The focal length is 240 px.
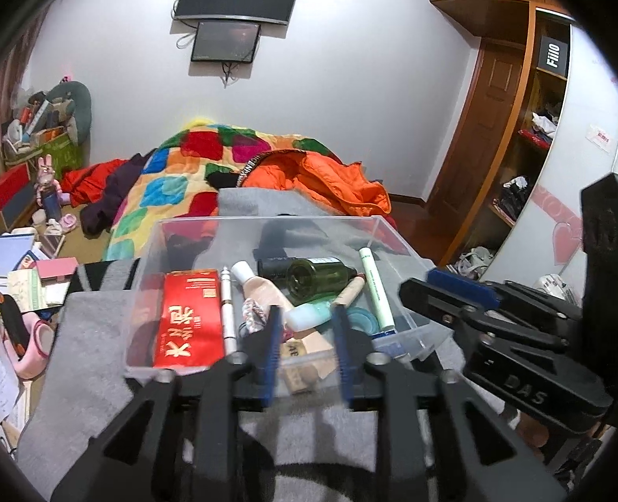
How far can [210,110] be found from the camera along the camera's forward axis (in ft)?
4.386

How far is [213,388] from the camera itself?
62 millimetres

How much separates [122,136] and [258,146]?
1.274 meters

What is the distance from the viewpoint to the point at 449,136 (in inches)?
75.00

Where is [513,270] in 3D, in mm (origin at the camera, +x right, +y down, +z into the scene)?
(1095, 106, 951)

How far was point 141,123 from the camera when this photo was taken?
46.94 inches

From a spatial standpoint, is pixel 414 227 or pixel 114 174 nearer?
pixel 114 174

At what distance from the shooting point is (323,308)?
0.733 ft

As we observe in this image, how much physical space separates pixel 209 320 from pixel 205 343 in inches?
0.92

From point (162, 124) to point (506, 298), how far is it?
1846mm

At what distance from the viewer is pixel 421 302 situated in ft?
0.424

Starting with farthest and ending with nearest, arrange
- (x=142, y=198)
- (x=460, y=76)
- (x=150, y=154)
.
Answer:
(x=460, y=76), (x=150, y=154), (x=142, y=198)

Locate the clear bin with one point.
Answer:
(269,225)

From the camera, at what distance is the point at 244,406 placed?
65 mm

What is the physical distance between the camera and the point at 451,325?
0.108m

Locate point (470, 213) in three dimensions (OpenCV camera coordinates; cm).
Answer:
(96.4, -22.5, 119.9)

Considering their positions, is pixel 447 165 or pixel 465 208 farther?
pixel 447 165

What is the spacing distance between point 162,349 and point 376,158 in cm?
215.0
